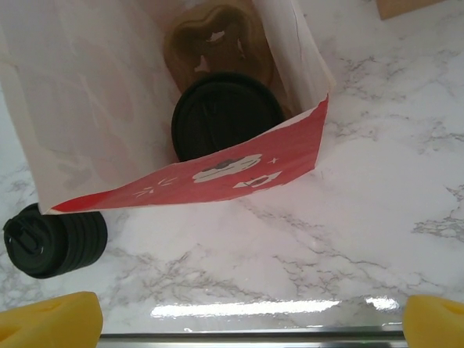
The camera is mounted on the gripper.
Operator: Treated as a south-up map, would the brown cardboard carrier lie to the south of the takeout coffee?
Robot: Yes
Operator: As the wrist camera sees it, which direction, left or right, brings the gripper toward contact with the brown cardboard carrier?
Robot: Left
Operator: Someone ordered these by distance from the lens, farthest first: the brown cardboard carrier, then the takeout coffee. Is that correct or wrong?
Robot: Correct
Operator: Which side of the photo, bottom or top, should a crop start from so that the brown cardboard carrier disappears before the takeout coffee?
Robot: Top
